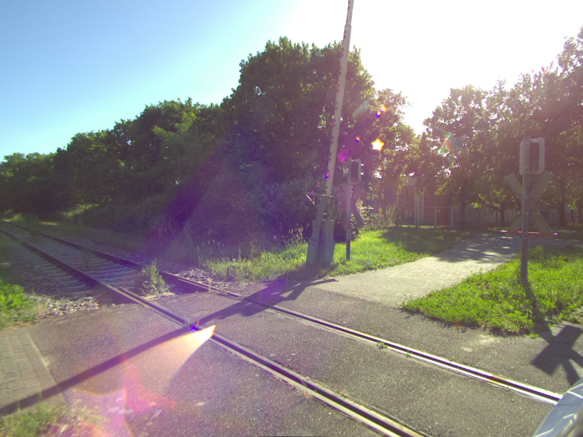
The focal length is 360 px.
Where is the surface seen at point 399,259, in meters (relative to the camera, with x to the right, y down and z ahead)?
(3.17, 1.16, 10.60)

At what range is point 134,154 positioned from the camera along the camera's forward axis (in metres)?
41.4

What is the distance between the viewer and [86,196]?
41.4 m

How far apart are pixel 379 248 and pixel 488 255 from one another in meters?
3.63

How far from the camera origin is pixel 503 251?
14131 millimetres

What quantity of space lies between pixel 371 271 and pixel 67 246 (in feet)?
45.7

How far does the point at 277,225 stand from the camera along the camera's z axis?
15533mm

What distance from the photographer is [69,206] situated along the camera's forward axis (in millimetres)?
55021

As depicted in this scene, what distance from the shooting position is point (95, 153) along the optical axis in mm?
45793

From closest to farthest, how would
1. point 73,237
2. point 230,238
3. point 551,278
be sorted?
point 551,278
point 230,238
point 73,237

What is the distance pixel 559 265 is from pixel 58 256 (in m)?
16.1

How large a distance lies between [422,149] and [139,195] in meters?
25.9

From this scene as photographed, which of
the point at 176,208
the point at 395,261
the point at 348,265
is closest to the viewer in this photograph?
the point at 348,265

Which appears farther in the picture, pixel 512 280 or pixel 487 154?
pixel 487 154

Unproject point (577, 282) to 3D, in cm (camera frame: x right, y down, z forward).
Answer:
(575, 123, 734)

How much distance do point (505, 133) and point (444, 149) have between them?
4.64 meters

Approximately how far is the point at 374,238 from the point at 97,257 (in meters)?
11.6

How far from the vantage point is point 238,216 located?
674 inches

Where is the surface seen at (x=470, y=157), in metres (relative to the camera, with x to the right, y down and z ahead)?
(17.10, -5.67, 34.68)

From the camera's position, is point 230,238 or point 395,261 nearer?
point 395,261

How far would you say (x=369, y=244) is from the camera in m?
14.3

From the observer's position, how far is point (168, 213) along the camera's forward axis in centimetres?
1940
